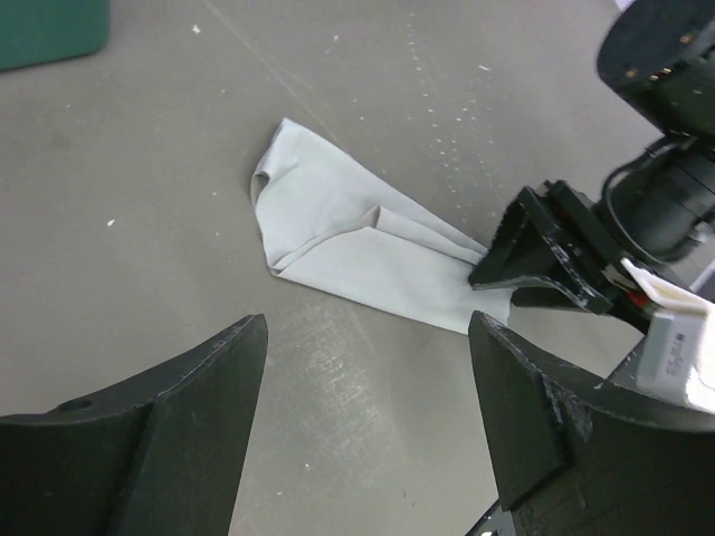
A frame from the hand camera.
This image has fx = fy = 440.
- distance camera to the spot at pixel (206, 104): 30.0 centimetres
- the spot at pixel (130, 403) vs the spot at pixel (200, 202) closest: the spot at pixel (130, 403)
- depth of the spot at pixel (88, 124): 26.4 centimetres
